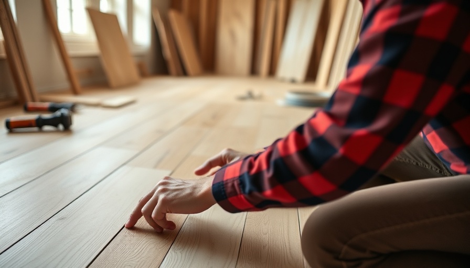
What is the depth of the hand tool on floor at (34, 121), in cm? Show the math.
Endpoints: (5, 120), (72, 119)
True size ~ 34.4 cm
Apparent size = sqrt((72 - 5)**2 + (120 - 119)**2) = 67 px
Focal length ~ 360 px
Distance = focal length * true size / apparent size = 360 * 34.4 / 67 = 184.8 cm
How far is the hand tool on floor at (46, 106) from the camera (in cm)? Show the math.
Endpoints: (23, 106), (74, 107)
True size ~ 31.1 cm
Apparent size = sqrt((74 - 23)**2 + (107 - 106)**2) = 51 px
Distance = focal length * true size / apparent size = 360 * 31.1 / 51 = 219.5 cm
